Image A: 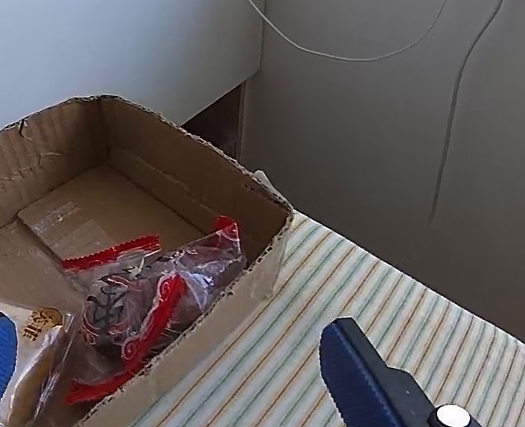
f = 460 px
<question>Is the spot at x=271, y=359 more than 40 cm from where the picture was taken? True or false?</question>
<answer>False</answer>
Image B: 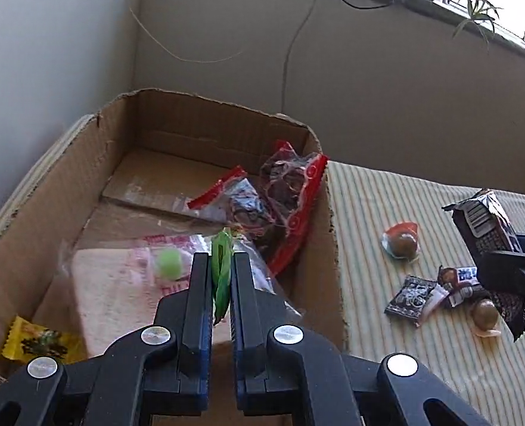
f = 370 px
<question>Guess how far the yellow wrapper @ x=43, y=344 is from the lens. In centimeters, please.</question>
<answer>16.0 cm</answer>
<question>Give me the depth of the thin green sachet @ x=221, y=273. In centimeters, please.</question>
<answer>11.0 cm</answer>
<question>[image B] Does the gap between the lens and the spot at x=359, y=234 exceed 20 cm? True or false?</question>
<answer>True</answer>
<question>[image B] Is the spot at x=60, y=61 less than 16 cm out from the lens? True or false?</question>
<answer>False</answer>
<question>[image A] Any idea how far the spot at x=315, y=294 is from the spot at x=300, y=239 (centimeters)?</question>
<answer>4.3 cm</answer>
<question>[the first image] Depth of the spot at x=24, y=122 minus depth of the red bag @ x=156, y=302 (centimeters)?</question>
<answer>7.7 cm</answer>
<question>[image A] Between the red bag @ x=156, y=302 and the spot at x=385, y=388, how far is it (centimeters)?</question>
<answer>11.3 cm</answer>
